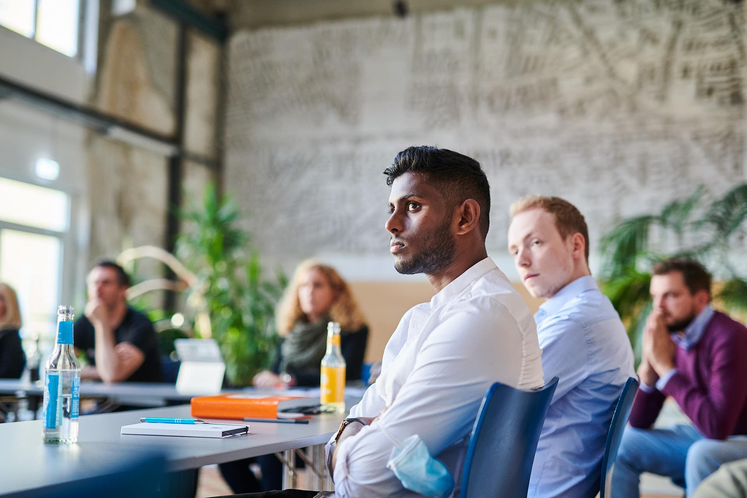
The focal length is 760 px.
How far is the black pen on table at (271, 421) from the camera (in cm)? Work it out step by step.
Edges: (242, 419), (308, 421)
True size across the view ≈ 15.8 cm
Size in pixels = √((308 - 242)² + (421 - 419)²) = 66 px
Distance from the camera = focal length × true size / size in pixels = 760 × 15.8 / 66 = 181.9 cm
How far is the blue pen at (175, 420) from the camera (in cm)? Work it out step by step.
Edges: (140, 419), (203, 421)
True size across the view ≈ 13.1 cm
Size in pixels = √((203 - 140)² + (421 - 419)²) = 63 px
Distance from the camera = focal length × true size / size in pixels = 760 × 13.1 / 63 = 158.0 cm
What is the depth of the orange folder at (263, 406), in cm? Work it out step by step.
Edges: (190, 404), (319, 404)
True size across the view ≈ 30.8 cm
Size in pixels = 319 - 190 = 129 px
Distance from the camera = focal length × true size / size in pixels = 760 × 30.8 / 129 = 181.5 cm
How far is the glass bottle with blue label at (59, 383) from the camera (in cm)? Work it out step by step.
Edges: (65, 306), (60, 442)
True size across the view ≈ 25.2 cm
Size in pixels = √((65 - 60)² + (442 - 306)²) = 136 px
Distance from the camera = focal length × true size / size in pixels = 760 × 25.2 / 136 = 140.8 cm
